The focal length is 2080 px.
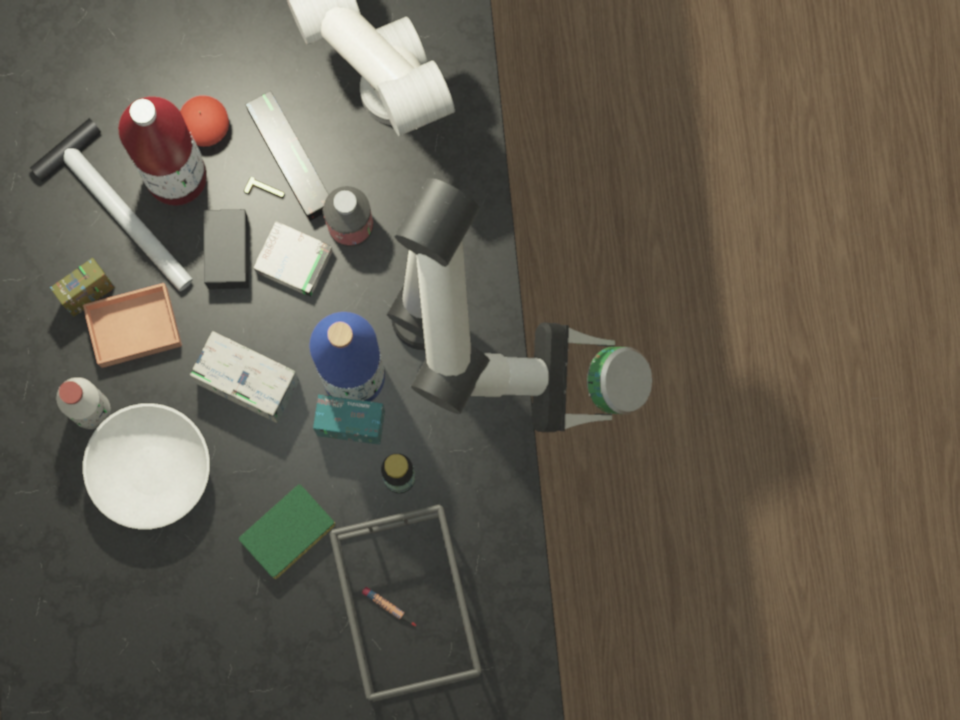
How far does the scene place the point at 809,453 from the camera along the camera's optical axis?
3.730 metres

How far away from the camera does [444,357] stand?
7.955 feet

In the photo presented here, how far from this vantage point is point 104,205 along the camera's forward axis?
2.941 metres

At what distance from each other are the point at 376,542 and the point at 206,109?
0.650 m

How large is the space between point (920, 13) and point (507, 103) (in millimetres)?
789

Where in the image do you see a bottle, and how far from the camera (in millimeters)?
(348, 357), 2647 millimeters

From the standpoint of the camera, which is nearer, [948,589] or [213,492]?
[213,492]

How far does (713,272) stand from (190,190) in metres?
1.208

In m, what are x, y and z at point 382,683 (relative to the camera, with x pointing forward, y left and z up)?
(2.841, 0.133, -0.441)

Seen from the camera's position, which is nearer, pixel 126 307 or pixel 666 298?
pixel 126 307

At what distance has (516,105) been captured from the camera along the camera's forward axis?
12.609 feet

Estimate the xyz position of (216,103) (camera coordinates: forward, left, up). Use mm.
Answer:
(2929, 371, 361)

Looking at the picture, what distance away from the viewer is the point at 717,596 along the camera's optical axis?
3684 mm

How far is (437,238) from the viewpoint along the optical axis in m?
2.277

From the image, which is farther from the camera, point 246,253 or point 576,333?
point 246,253

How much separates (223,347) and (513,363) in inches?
20.24

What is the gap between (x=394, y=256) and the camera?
116.04 inches

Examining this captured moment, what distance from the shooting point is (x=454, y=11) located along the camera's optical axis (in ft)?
9.883
